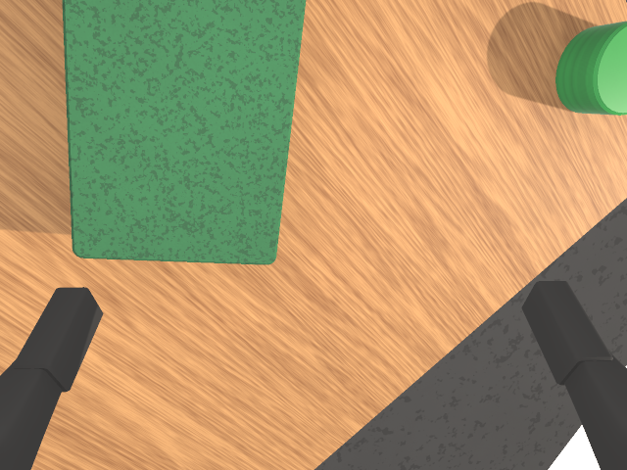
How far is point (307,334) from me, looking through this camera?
It's about 20.8 cm away.
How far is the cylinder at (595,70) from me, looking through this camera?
About 17.4 cm.
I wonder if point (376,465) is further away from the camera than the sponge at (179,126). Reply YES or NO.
YES.
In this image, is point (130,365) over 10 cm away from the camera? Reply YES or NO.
YES.
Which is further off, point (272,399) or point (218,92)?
Point (272,399) is the farther one.
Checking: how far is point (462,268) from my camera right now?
It's about 21.8 cm away.
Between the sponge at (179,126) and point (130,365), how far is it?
Just about 11.7 cm.
